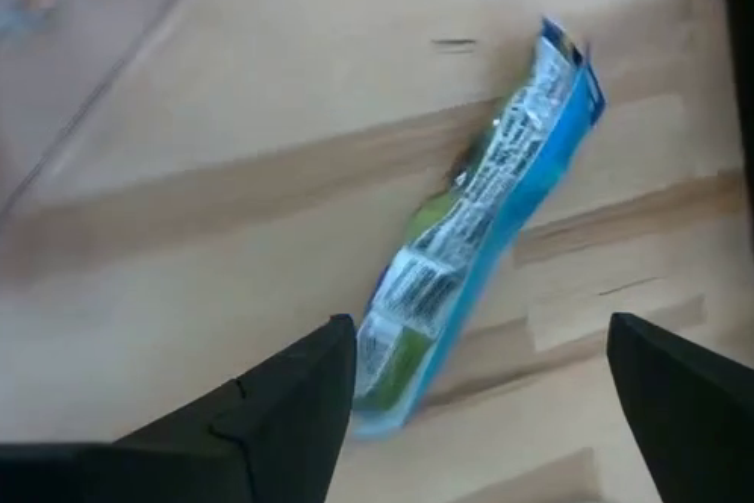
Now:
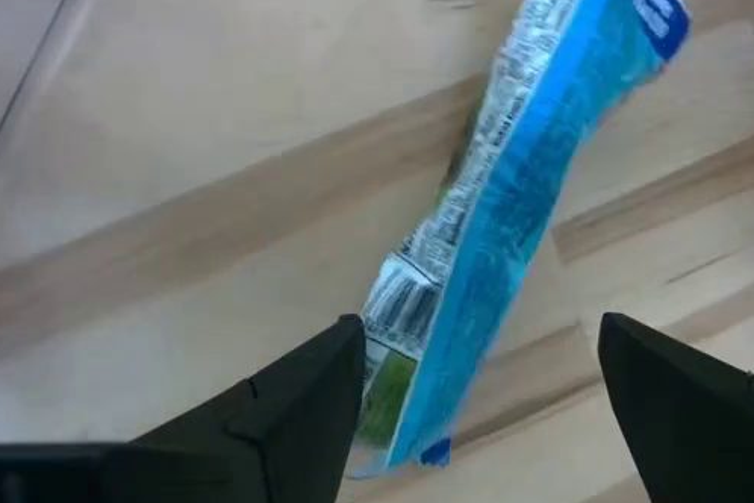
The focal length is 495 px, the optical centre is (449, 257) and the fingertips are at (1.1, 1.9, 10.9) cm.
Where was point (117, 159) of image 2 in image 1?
[175, 126]
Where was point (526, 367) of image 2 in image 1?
[479, 350]
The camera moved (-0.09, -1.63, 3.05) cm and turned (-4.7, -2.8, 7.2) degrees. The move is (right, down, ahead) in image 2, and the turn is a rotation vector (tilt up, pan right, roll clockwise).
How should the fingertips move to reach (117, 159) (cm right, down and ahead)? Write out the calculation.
Same point in image 1: (175, 126)
Lens distortion: small
With the camera's turn undone = (175, 126) rotated by (4.7, 2.8, -7.2) degrees = (184, 120)
Shift in x = 184 - 117 = 67 px
Pixels from centre = 184 - 449 = -265 px
Depth = (focal length * move right - pixels from centre * move ahead) / shift = (495 * (-0.09) - (-265) * 3.05) / 67 = (-44.55 - (-808.25)) / 67 = 763.7 / 67 = 11.4 cm
Right of the camera = (x - centre x) * depth / focal length = (117 - 449) * 11.4 / 495 = -7.6 cm
Down from the camera = (y - centre y) * depth / focal length = (159 - 257) * 11.4 / 495 = -2.3 cm
From the fingertips = (right, down, depth) - fingertips = (-7.6, -2.3, 11.4) - (1.1, 1.9, 10.9) = (-8.7, -4.2, 0.5) cm
Between the fingers? no
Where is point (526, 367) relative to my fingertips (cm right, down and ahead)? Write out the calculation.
Same point in image 1: (479, 350)
Lens distortion: small
With the camera's turn undone = (479, 350) rotated by (4.7, 2.8, -7.2) degrees = (512, 303)
Shift in y = 303 - 367 = -64 px
Pixels from centre = 303 - 257 = 46 px
Depth = (focal length * move down - pixels from centre * move ahead) / shift = (495 * (-1.63) - 46 * 3.05) / (-64) = (-806.85 - 140.3) / (-64) = -947.15 / (-64) = 14.8 cm
Right of the camera = (x - centre x) * depth / focal length = (526 - 449) * 14.8 / 495 = 2.3 cm
Down from the camera = (y - centre y) * depth / focal length = (367 - 257) * 14.8 / 495 = 3.3 cm
From the fingertips = (right, down, depth) - fingertips = (2.3, 3.3, 14.8) - (1.1, 1.9, 10.9) = (1.2, 1.4, 3.9) cm
Between the fingers? no
